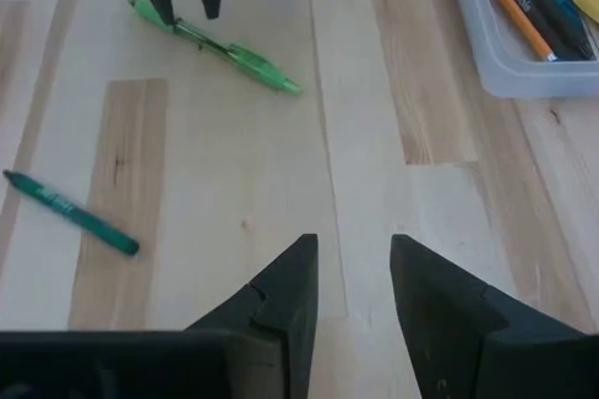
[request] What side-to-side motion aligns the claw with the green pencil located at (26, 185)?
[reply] 16.9 cm left
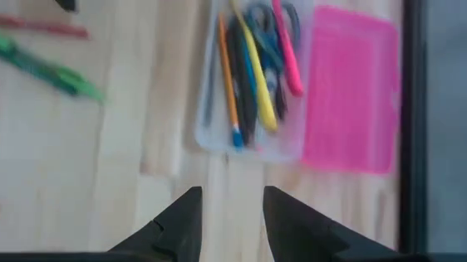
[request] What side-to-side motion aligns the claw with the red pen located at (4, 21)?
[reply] 20.9 cm left
